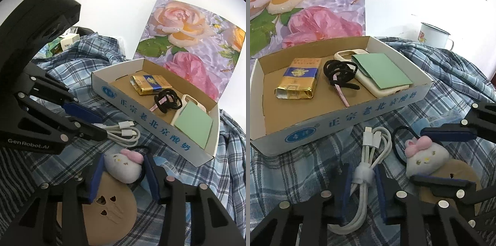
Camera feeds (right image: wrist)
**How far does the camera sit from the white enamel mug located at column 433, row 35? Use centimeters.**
33.2 cm

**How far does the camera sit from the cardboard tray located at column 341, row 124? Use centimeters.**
13.9 cm

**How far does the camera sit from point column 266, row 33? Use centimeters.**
16.1 cm

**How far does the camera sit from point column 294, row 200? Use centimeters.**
9.4 cm

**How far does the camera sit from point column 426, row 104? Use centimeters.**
21.0 cm

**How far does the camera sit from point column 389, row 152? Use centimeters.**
14.2 cm

